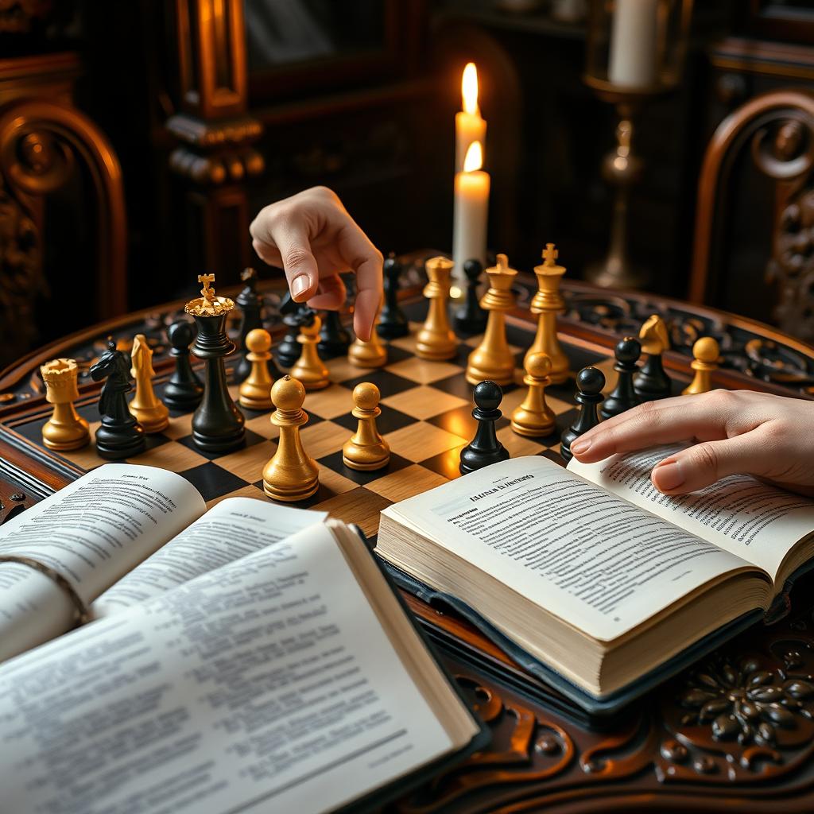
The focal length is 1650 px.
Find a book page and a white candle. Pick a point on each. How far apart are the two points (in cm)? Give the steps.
Book page: at (566, 544), depth ≈ 82.4 cm
White candle: at (470, 211), depth ≈ 115.9 cm
Offset in the image plane ≈ 20.8 cm
Depth offset = 115.9 - 82.4 = 33.5 cm
Distance = √(offset in the image plane² + depth offset²) = √(20.8² + 33.5²) = 39.4 cm
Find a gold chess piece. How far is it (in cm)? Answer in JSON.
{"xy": [548, 315], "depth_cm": 107.5}
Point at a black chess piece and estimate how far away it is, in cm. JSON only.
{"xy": [216, 397], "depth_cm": 97.6}
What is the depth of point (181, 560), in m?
0.807
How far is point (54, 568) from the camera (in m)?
0.796
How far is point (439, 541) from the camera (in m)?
0.826
